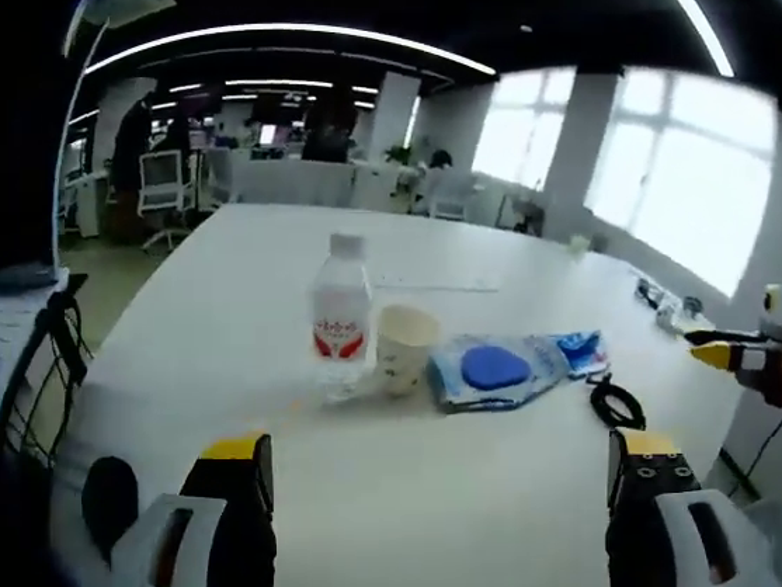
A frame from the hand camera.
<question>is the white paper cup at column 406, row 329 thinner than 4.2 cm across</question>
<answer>no</answer>
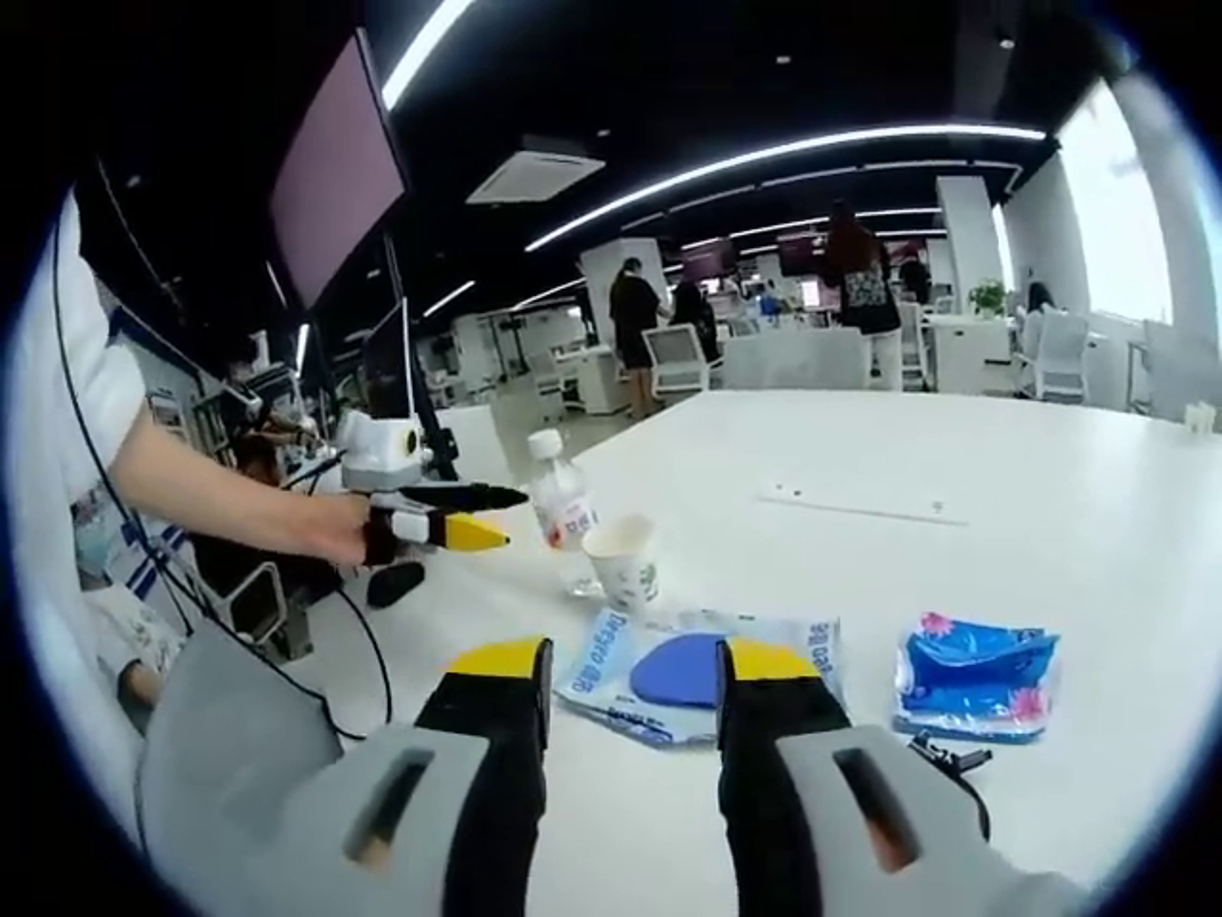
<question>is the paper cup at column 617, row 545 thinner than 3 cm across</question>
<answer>no</answer>
